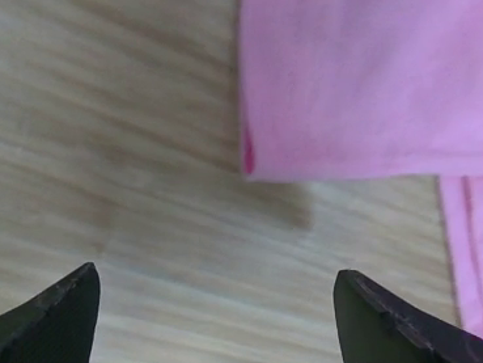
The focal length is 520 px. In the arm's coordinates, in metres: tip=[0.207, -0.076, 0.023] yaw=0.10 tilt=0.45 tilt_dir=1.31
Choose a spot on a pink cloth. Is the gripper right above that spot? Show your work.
Pink cloth: pixel (461, 41)
Where the gripper would land: (212, 255)
Offset right in the image ≈ 0.071 m
Offset up in the image ≈ 0.064 m
Image right, in the arm's axes = (cos(yaw), sin(yaw)) = (cos(0.10), sin(0.10)) = (0.995, 0.100)
Image up, in the arm's axes = (-sin(yaw), cos(yaw)) = (-0.100, 0.995)
Move = offset right × image right + offset up × image up = 0.071 × (0.995, 0.100) + 0.064 × (-0.100, 0.995) = (0.064, 0.071) m
New position = tip + move = (0.207, -0.076) + (0.064, 0.071) = (0.271, -0.005) m
Length of the move = √(0.064² + 0.071²) = 0.096 m
Lined up (within 0.02 m)? 0.096 ≥ 0.02, so no
